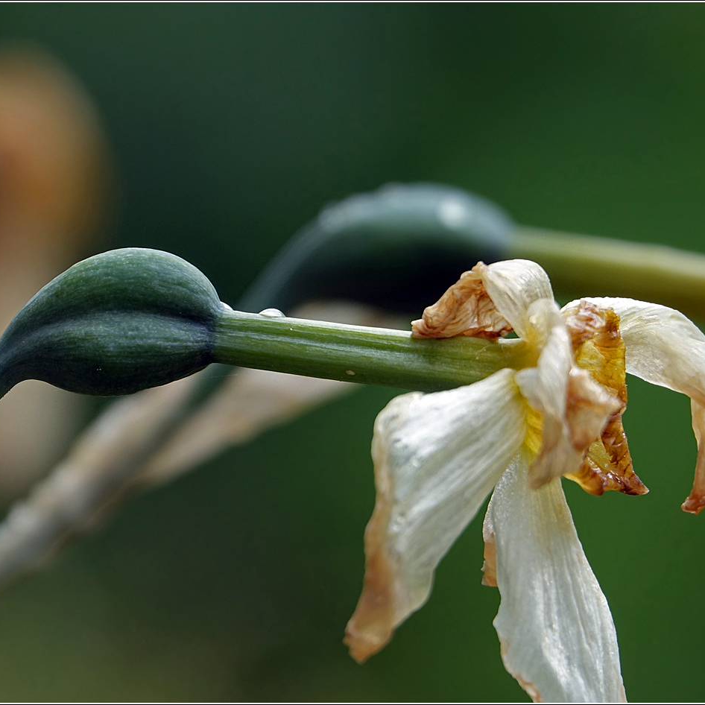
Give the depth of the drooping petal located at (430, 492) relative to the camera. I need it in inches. 3.4 in.
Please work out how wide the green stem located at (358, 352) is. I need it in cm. Somewhere near 0.4 cm.
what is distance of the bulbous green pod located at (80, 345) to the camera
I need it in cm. Roughly 8.8 cm from the viewpoint.
